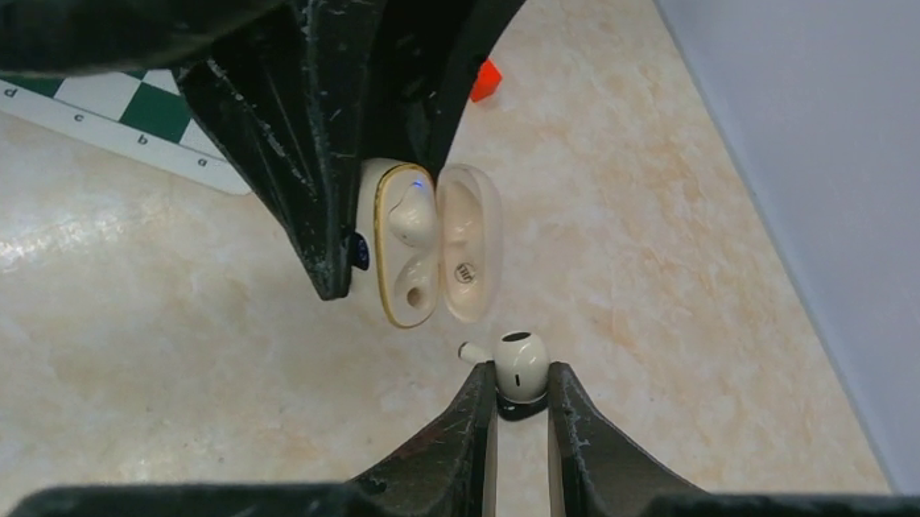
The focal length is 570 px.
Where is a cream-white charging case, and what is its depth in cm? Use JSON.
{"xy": [427, 226], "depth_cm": 17.0}
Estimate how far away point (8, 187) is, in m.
0.346
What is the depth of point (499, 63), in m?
0.542
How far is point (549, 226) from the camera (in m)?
0.514
